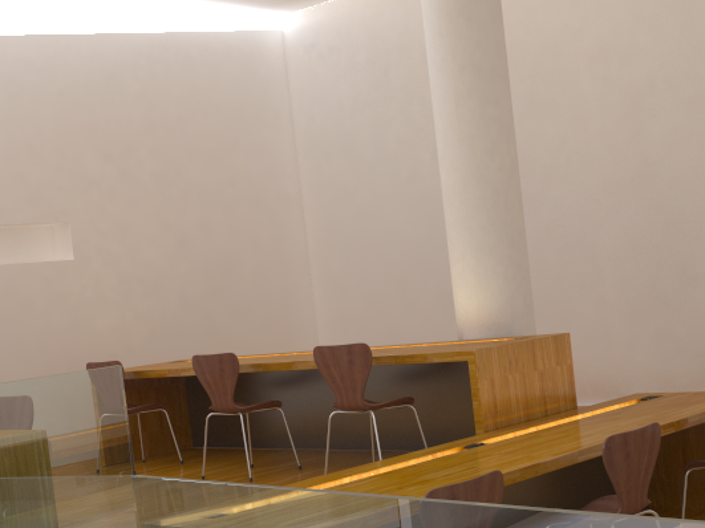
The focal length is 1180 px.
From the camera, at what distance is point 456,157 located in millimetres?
6353

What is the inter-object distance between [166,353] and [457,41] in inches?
137

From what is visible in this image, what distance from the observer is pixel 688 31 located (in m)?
7.29

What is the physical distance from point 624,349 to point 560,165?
130 centimetres

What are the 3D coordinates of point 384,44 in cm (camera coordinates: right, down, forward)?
(24, -164, 900)

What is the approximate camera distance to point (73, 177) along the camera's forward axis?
8.18m

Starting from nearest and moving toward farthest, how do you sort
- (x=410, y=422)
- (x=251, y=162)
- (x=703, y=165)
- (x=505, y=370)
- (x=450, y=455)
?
1. (x=450, y=455)
2. (x=505, y=370)
3. (x=410, y=422)
4. (x=703, y=165)
5. (x=251, y=162)

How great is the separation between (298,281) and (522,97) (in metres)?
2.50

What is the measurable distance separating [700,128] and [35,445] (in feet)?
16.3

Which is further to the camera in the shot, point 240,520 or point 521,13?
point 521,13

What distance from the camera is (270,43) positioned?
380 inches

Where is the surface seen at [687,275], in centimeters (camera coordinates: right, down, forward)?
(207, 7, 737)

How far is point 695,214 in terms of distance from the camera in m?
7.31

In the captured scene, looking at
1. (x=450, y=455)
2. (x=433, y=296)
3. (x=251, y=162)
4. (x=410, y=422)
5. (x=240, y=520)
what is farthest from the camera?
(x=251, y=162)

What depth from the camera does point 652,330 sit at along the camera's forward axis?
297 inches

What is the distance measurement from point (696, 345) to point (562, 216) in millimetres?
1270

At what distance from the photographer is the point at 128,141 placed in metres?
8.55

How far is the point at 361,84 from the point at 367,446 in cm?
338

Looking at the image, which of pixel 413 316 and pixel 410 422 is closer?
pixel 410 422

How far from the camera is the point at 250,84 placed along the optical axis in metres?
9.45

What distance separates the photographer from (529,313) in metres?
6.36

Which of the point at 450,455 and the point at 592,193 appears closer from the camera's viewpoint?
the point at 450,455

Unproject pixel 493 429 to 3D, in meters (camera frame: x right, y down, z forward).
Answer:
(0.65, 0.76, 5.37)
